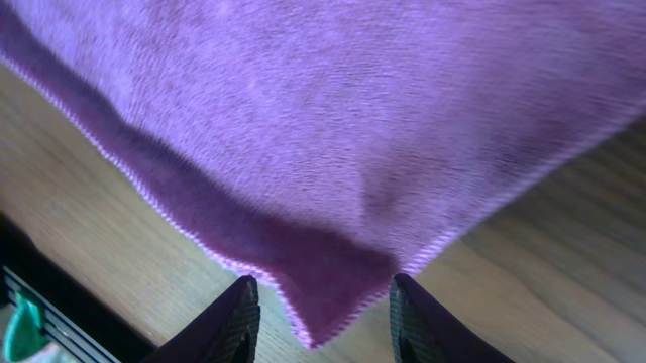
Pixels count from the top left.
Input: What's the camera's distance to the spot at (493, 289)? Answer in a sentence.
Output: The spot at (493, 289) appears at a camera distance of 11.6 cm.
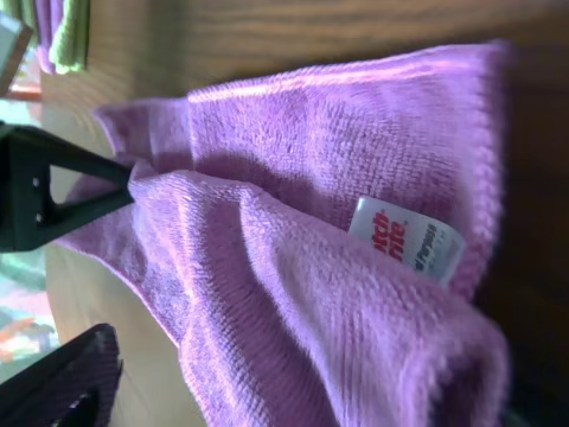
Input: What's the camera's distance to the spot at (466, 395)? Answer in a sentence.
Output: The spot at (466, 395) appears at a camera distance of 7.3 cm.
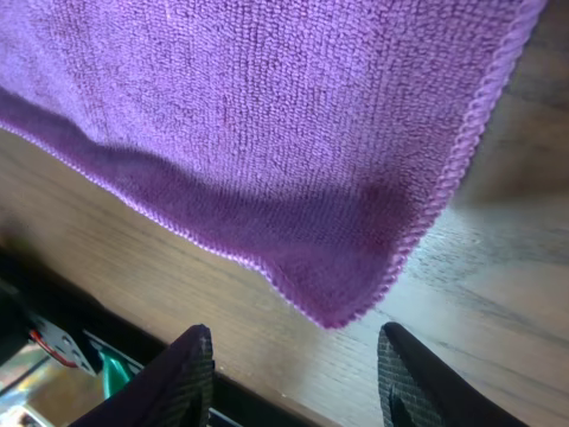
Input: What's the camera's distance to the spot at (269, 209)? Answer in a sentence.
Output: The spot at (269, 209) appears at a camera distance of 13.1 cm.
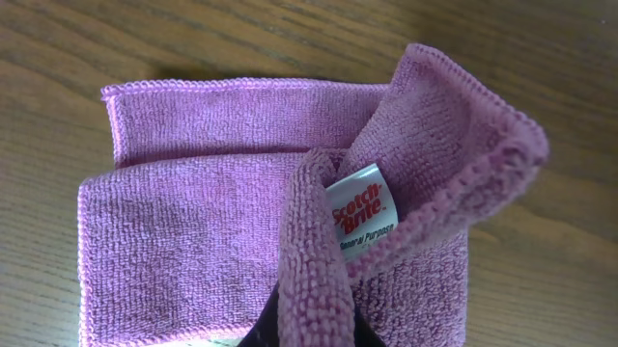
Input: What's the camera's distance to the spot at (460, 140)? Answer in a sentence.
Output: The spot at (460, 140) appears at a camera distance of 8.6 cm.
